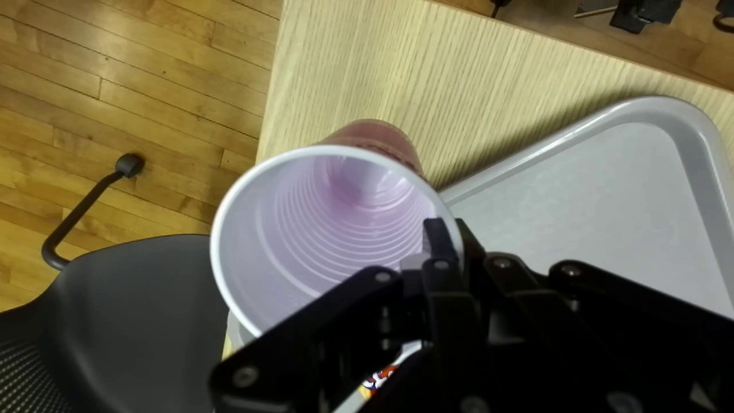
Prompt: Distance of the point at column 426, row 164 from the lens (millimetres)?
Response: 322

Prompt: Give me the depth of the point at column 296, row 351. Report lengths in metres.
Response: 0.092

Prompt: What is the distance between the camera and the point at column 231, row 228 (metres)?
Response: 0.160

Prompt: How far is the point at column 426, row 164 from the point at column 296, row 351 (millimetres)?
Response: 245

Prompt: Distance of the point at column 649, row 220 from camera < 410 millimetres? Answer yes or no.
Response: yes

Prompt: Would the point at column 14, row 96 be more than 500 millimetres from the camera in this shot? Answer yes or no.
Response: yes

